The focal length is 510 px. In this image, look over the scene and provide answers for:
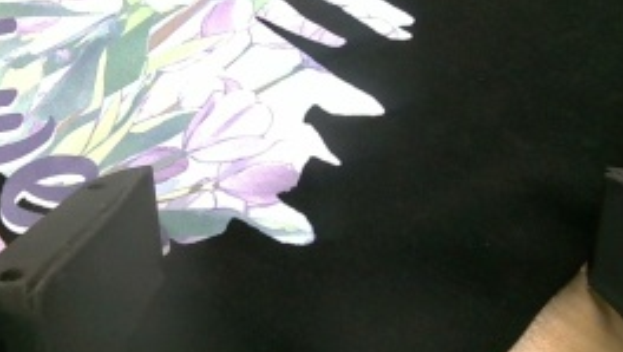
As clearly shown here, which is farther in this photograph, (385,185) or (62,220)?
(385,185)

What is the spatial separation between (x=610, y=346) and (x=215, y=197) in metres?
0.080

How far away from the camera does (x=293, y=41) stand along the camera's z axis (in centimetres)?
12.5

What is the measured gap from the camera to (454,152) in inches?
4.28

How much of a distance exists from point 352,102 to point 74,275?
0.070 m

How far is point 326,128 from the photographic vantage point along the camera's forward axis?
11.3cm

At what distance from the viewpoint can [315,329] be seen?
93 mm

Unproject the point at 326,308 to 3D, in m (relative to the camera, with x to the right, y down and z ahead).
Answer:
(0.003, 0.024, 0.095)

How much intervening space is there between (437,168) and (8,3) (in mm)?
117

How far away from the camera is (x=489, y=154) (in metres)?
0.108

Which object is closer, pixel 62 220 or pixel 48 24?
pixel 62 220

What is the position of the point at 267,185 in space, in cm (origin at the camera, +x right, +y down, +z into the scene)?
(-0.9, 0.2, 10.8)

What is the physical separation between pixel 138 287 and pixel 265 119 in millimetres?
48

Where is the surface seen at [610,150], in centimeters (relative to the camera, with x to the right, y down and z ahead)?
(6.1, -0.5, 10.2)

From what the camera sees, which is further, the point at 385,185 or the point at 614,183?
the point at 385,185

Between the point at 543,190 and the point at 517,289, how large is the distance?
0.072 ft

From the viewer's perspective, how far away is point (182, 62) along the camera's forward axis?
12.3cm

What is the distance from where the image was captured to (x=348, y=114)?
0.114 m

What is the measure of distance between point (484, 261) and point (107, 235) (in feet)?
0.220

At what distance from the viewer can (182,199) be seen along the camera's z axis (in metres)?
0.107

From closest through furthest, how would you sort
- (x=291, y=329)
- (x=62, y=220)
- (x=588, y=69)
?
(x=62, y=220) < (x=291, y=329) < (x=588, y=69)

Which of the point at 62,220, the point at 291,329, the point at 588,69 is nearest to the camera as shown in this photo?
the point at 62,220

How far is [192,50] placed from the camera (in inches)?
4.90
